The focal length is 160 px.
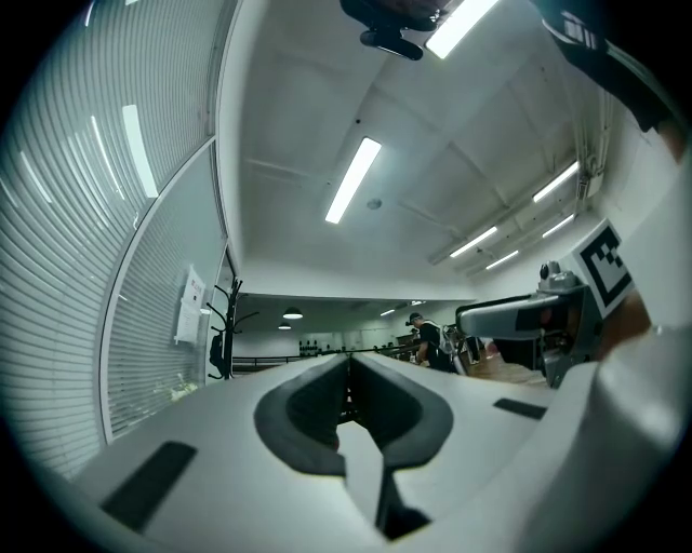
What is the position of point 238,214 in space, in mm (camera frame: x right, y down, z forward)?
(-1370, -772, 1761)

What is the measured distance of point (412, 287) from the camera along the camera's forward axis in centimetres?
395.9

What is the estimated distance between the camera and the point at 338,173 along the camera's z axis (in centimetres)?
223.9

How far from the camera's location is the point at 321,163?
6.747 feet

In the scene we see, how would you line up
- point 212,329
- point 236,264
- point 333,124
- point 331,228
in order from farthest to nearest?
point 331,228 > point 236,264 > point 333,124 > point 212,329

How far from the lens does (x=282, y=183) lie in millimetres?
2216

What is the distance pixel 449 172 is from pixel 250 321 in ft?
20.57

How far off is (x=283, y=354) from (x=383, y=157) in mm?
5567

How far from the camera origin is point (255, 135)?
1.48m

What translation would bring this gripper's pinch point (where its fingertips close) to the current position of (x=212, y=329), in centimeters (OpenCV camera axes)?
(-120.4, 43.2, 105.5)

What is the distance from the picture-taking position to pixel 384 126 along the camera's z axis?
5.506ft

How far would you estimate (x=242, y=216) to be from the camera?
197.3 centimetres

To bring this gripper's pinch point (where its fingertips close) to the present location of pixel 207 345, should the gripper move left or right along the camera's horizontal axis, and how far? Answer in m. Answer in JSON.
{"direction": "left", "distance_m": 1.162}

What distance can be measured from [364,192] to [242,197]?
1923 mm

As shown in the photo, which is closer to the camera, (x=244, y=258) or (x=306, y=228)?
(x=244, y=258)

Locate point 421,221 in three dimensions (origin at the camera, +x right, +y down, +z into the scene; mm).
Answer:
(1678, -1219, 3415)

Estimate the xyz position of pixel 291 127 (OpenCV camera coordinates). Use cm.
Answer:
(-68.8, -182.6, 154.2)

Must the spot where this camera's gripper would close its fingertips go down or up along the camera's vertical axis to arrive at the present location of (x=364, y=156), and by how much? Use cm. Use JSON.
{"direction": "up", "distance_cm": 120.2}

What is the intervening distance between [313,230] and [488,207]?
4.15 metres

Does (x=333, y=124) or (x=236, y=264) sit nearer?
(x=333, y=124)

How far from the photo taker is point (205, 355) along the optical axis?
0.99 m

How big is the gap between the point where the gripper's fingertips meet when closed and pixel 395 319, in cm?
568.6

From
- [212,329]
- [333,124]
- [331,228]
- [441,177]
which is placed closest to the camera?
[212,329]

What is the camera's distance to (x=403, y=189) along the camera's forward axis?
264.7 cm

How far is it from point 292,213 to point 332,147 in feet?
4.43

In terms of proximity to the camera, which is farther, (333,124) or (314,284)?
(314,284)

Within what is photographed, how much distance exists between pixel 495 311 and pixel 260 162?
2.00m
